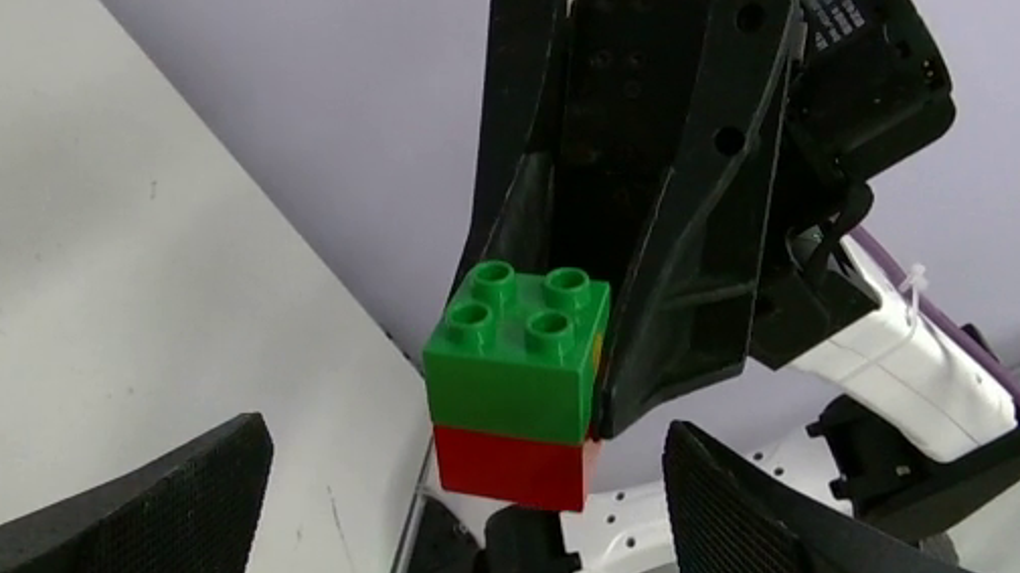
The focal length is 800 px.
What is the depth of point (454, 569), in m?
0.63
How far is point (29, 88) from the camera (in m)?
0.54
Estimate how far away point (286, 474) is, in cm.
58.8
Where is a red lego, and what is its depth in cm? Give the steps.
Pixel: (543, 474)
Opposite edges: (438, 462), (589, 478)
Span in the image = √((589 − 438)² + (478 − 462)²) = 152 px
True span ≈ 3.2 cm
Distance from the camera = focal length × true span / span in the image = 800 × 3.2 / 152 = 16.8 cm
